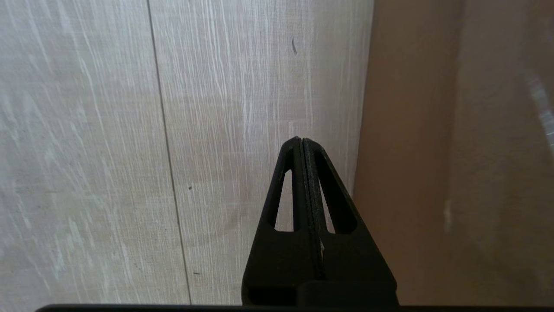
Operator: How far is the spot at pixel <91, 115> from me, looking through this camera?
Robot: about 19.3 centimetres
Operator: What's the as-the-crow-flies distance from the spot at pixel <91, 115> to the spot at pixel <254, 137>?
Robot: about 11.4 centimetres
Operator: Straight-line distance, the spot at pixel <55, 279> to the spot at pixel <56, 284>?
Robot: about 0.5 centimetres
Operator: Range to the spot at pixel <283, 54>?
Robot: about 19.0 centimetres
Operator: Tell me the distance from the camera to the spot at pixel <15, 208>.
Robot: about 20.8 centimetres
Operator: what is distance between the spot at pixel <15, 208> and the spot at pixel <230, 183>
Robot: about 15.9 centimetres
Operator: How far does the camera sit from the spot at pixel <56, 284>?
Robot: about 23.6 centimetres
